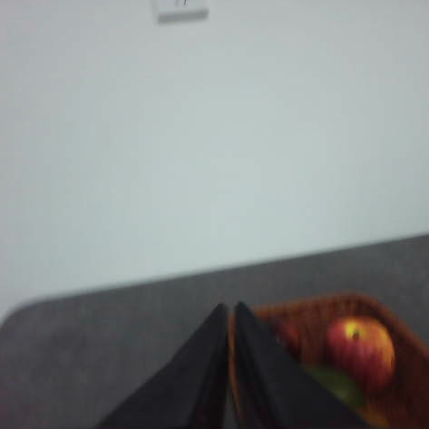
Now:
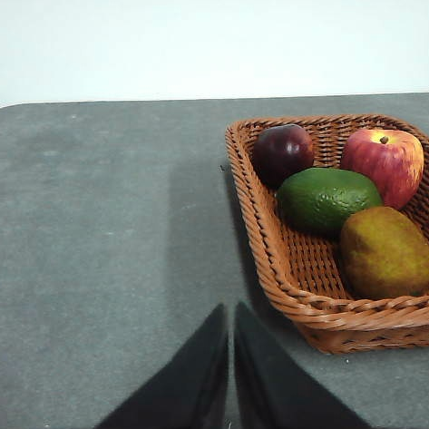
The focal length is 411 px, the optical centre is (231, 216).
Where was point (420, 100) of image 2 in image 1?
[390, 250]
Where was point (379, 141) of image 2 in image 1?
[352, 337]
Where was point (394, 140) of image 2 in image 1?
[364, 334]
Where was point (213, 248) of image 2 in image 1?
out of view
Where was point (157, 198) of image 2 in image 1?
hidden
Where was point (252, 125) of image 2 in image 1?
hidden
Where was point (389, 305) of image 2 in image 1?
out of view
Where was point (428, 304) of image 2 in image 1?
out of view
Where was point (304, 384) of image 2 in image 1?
on the gripper
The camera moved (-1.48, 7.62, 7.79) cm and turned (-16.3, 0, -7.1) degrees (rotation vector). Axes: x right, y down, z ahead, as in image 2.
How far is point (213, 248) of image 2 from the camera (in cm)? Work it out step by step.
Match in image 1: out of view, so can't triangulate
Estimated depth ≈ 34.8 cm
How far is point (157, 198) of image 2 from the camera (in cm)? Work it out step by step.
Match in image 1: hidden, so can't triangulate
Estimated depth ≈ 41.9 cm
